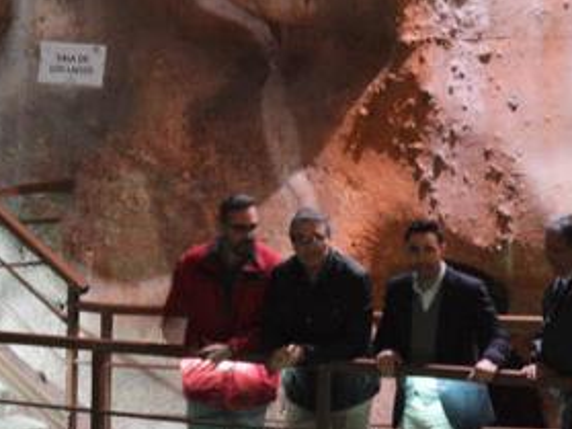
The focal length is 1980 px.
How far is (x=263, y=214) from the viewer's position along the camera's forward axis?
11.9 m

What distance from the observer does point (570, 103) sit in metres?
11.5

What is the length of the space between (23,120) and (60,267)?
2.99 meters

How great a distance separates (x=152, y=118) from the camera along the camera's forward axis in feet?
40.8

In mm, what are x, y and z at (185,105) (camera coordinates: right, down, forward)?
(-632, -683, 12451)

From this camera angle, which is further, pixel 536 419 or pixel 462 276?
pixel 536 419

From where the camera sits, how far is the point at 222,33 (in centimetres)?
1277

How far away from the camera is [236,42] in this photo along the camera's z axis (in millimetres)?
12747

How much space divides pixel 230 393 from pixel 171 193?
402cm

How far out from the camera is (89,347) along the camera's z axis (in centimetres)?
837

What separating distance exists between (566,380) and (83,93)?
20.1 ft

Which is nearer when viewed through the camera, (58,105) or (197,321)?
(197,321)

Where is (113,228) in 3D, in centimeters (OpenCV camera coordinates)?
(-107, 9, 1225)

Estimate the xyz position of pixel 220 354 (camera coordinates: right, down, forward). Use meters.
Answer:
(-0.26, 0.56, 7.99)

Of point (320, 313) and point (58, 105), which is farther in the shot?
point (58, 105)

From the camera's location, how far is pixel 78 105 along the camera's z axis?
41.8 feet

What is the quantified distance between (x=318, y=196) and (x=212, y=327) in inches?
145

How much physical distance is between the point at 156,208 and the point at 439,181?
1844 millimetres

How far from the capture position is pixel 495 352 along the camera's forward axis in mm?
7617

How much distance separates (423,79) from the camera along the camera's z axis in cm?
1151

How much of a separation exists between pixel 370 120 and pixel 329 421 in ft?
13.4
